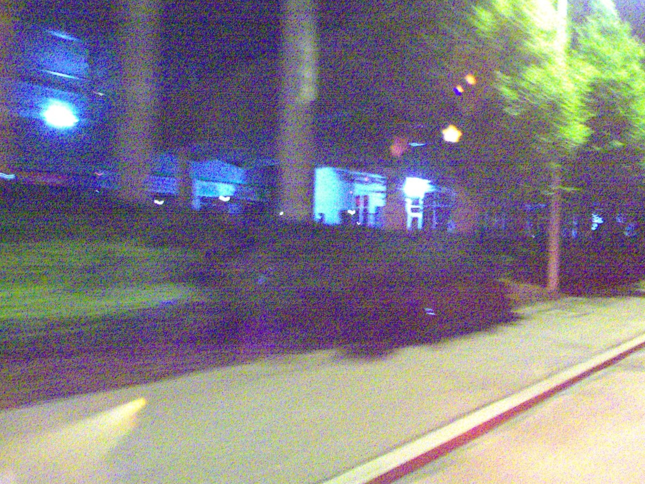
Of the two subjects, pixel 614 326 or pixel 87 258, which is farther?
pixel 614 326

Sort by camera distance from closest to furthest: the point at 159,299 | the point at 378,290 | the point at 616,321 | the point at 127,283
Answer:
1. the point at 159,299
2. the point at 127,283
3. the point at 378,290
4. the point at 616,321

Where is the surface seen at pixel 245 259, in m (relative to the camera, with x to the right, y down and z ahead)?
(-1.18, 0.26, 7.57)

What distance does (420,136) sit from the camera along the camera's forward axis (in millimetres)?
8727

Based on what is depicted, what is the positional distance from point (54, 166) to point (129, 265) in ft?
100

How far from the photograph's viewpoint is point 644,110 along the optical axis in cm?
1215

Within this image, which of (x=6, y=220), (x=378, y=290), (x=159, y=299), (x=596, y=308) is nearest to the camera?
(x=159, y=299)

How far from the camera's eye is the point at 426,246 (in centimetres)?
1054

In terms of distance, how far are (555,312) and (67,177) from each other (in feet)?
115

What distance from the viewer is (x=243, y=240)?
9.08m

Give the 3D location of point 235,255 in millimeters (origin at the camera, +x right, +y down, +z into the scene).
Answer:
(-1418, 205, 8060)

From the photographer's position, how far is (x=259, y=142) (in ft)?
95.5

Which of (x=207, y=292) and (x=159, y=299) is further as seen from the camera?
(x=207, y=292)

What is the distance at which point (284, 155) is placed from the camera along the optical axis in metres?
13.2

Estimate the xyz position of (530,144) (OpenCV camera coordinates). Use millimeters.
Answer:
(4115, -1858, 10107)

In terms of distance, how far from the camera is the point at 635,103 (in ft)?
39.8

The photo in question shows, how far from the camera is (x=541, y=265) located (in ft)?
42.8

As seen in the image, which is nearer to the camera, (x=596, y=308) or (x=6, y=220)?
(x=6, y=220)

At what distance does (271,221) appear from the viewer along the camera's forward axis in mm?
10040

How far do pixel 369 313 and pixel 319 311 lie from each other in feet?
2.77

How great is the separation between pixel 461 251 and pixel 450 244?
868 mm

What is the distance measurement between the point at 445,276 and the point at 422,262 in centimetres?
128

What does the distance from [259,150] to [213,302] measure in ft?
78.5
